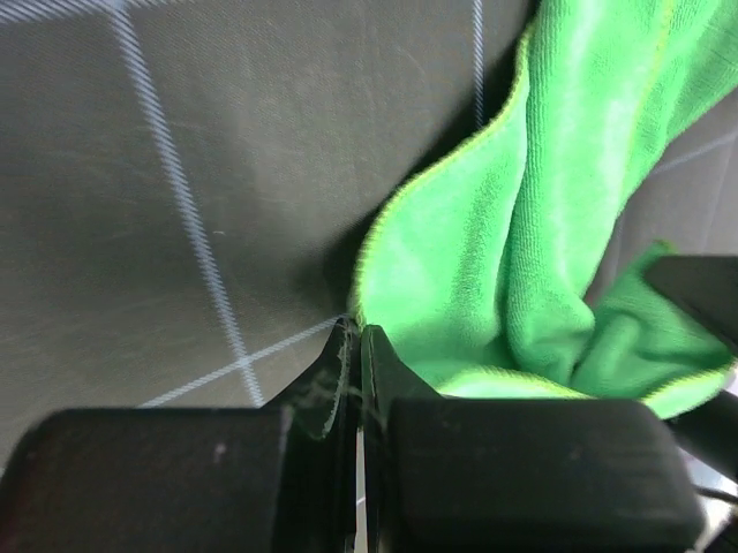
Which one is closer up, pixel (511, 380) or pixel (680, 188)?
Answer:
pixel (511, 380)
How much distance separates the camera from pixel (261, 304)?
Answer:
5.9 inches
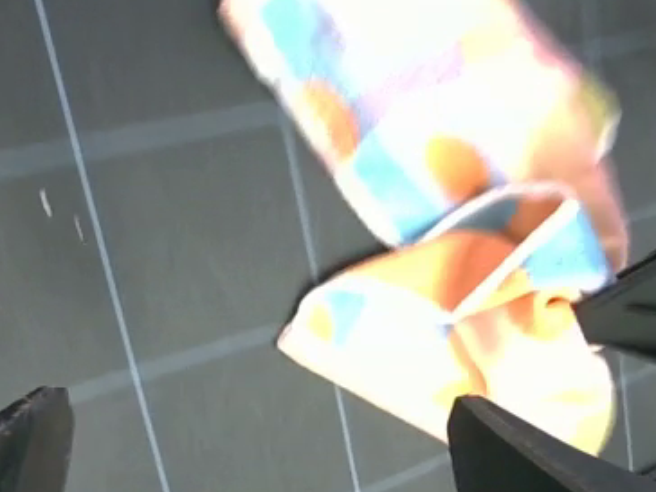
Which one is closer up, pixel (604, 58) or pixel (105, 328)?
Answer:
pixel (105, 328)
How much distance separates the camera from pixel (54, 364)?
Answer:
12.5 inches
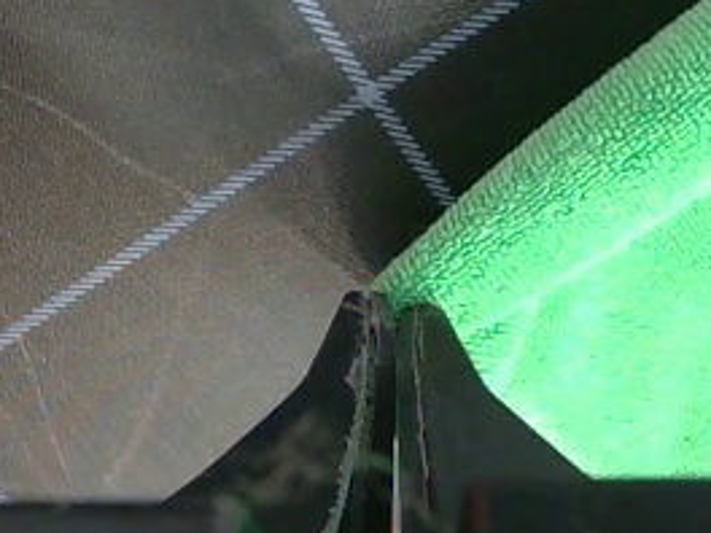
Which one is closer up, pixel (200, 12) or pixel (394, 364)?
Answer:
pixel (394, 364)
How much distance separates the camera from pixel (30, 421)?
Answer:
8.0 inches
